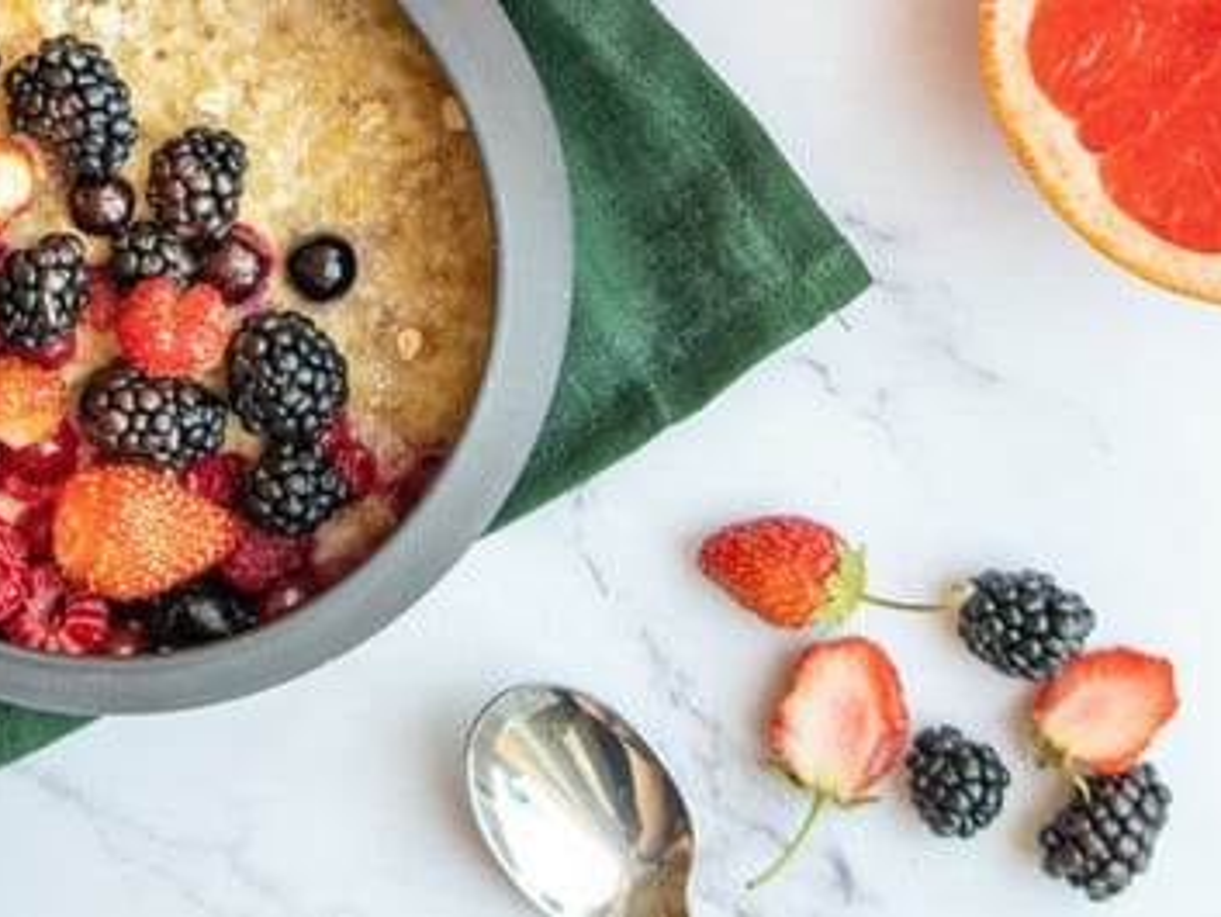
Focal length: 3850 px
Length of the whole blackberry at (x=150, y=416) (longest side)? Roughly 2.3 centimeters.
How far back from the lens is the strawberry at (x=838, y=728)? Roughly 67.9 centimeters.
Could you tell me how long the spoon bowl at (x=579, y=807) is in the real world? Roughly 4.9 centimeters.
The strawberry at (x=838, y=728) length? Roughly 4.8 centimeters.
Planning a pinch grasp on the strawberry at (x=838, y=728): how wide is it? Roughly 2.4 centimeters.
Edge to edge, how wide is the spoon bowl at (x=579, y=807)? Roughly 3.3 centimeters.
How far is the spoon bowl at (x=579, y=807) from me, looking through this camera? Roughly 67.7 centimeters.
